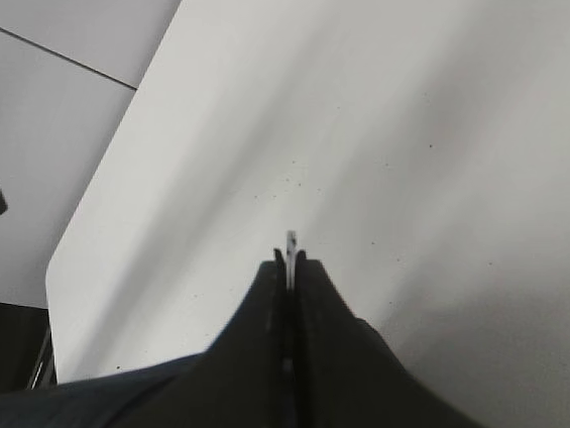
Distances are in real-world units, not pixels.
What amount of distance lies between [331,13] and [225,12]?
0.21m

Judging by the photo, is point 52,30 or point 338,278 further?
point 52,30

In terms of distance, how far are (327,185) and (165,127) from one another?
32.1 centimetres

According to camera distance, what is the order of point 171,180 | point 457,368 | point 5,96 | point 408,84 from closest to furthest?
point 457,368 → point 408,84 → point 171,180 → point 5,96

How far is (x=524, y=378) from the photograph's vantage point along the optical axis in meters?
0.21

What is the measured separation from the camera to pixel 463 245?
0.822 feet

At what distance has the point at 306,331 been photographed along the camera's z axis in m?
0.09

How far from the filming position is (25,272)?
0.83 m

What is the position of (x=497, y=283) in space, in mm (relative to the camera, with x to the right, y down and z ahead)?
(99, 32, 232)

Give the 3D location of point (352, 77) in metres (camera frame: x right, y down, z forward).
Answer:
(0.049, -0.099, 0.354)

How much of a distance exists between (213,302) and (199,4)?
410mm

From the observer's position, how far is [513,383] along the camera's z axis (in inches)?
8.52

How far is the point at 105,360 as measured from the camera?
1.772 ft

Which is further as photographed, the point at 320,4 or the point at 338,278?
the point at 320,4

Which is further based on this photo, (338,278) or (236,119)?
(236,119)

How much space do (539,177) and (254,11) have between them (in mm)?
367

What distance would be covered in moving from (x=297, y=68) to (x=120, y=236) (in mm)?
324

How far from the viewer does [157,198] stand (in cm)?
55.9

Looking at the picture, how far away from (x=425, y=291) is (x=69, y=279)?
1.934 feet

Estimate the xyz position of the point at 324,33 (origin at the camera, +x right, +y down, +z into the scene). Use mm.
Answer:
(32, -147, 396)

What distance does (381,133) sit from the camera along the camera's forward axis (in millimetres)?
316

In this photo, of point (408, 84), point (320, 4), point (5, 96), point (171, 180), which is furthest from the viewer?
point (5, 96)

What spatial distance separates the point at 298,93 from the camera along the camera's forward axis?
0.40m
